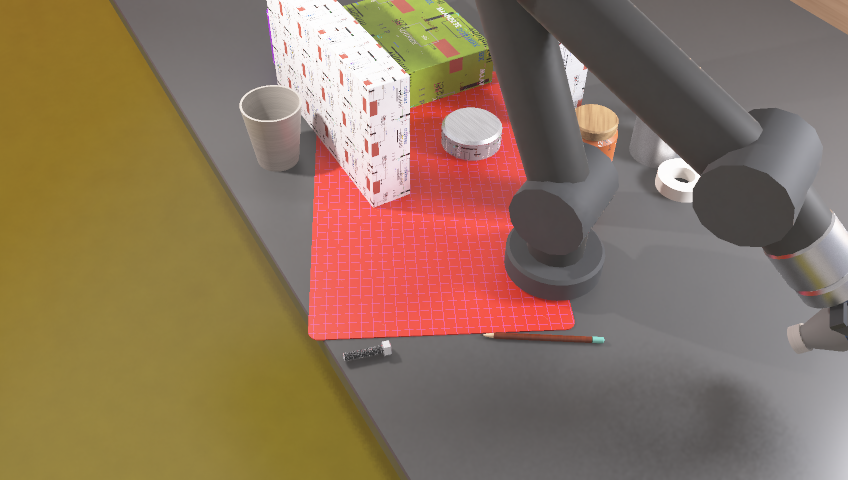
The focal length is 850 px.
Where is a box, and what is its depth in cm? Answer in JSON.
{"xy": [427, 45], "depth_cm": 127.5}
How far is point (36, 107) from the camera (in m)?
2.545
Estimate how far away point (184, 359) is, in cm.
190.0
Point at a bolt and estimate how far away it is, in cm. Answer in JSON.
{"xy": [369, 351], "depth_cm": 94.1}
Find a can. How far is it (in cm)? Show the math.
Location: (471, 134)
Endpoints: (441, 134), (501, 134)
Span in the image = 501 - 441 = 60 px
Real span: about 8.3 cm
Depth = focal length * real span / span in the image = 850 * 8.3 / 60 = 117.6 cm
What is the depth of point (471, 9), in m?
1.476
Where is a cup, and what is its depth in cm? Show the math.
Location: (273, 135)
Endpoints: (270, 85), (270, 170)
Span in the image = 170 - 85 = 85 px
Real span: about 11.5 cm
Depth = focal length * real span / span in the image = 850 * 11.5 / 85 = 115.0 cm
